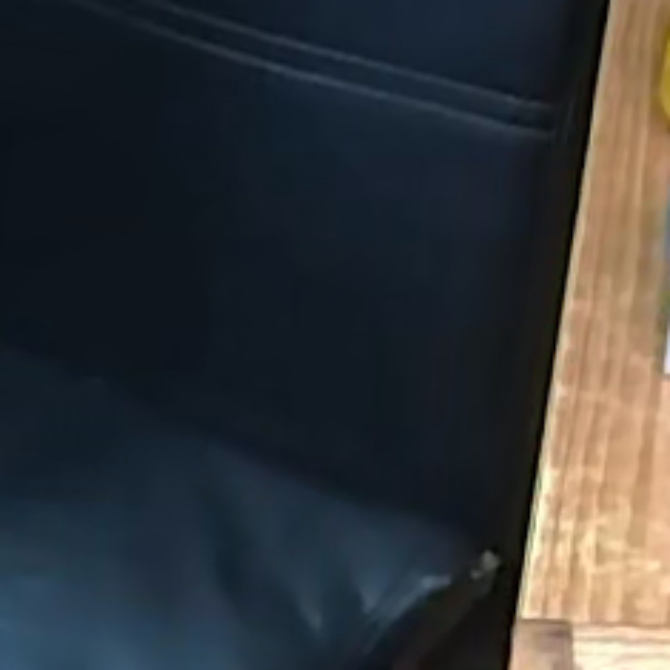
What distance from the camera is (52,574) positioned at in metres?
0.81

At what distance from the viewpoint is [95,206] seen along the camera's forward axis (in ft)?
2.99

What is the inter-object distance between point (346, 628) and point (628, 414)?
1.408 ft

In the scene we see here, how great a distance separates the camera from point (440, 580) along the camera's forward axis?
0.82 m

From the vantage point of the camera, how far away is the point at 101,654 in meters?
0.78

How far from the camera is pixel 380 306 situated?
851 millimetres

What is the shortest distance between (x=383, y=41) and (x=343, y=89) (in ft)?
0.12

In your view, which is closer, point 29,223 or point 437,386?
point 437,386

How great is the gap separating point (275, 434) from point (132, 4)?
0.770ft

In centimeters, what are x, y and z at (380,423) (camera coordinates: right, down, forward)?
(2.4, 4.7, 86.5)

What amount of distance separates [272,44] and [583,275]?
0.39 meters

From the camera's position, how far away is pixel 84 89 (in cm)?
87.3

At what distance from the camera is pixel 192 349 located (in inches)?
36.09

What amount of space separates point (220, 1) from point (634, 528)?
483 mm

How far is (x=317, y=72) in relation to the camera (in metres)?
0.79

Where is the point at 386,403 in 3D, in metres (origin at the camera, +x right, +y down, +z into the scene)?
(0.027, 0.036, 0.864)

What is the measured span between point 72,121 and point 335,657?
31.5cm

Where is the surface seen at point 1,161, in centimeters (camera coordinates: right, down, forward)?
(-18.1, -9.3, 93.5)

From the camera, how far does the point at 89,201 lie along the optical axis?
91.1 centimetres
